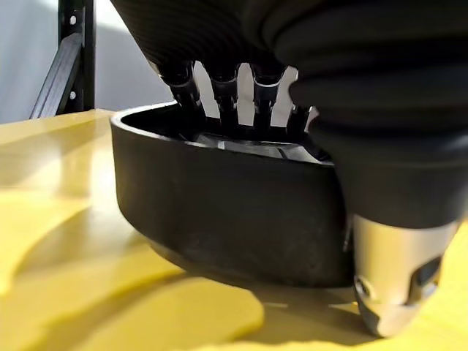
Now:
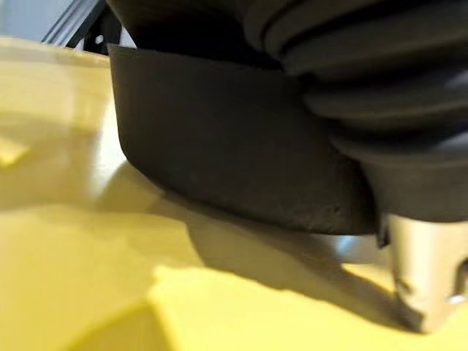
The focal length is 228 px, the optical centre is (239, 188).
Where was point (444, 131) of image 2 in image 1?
on the gripper
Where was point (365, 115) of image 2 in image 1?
on the gripper
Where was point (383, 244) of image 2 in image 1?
on the gripper
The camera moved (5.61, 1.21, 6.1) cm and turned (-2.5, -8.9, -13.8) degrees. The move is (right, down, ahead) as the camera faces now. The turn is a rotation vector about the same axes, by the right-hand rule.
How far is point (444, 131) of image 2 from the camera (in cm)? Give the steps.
Same point in image 1: it moves with the camera, so can't triangulate
Depth by eye ≈ 5.0 cm
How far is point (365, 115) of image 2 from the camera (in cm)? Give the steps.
Same point in image 1: it moves with the camera, so can't triangulate
Depth by eye ≈ 5.5 cm
